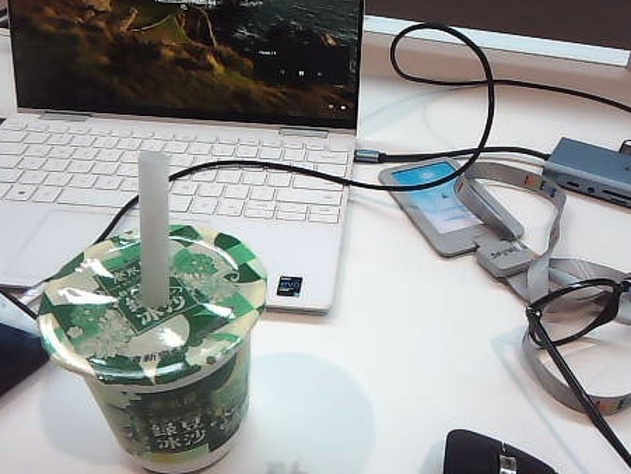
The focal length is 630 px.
Say which is more distant from the camera: point (357,408) or point (223,224). -> point (223,224)
Tell me how far it is between point (223,224) and point (357,408). [centimeters] Leave out the unit. -> 16.8
From the camera, how far is point (149,125)? [centimeters] Leave out the unit. -> 53.8
Give me the depth of point (433,204). [centimeters] Leave out the unit. -> 45.5
How far is point (188,298) away from point (433,204)? [centimeters] Leave out the unit. -> 24.2
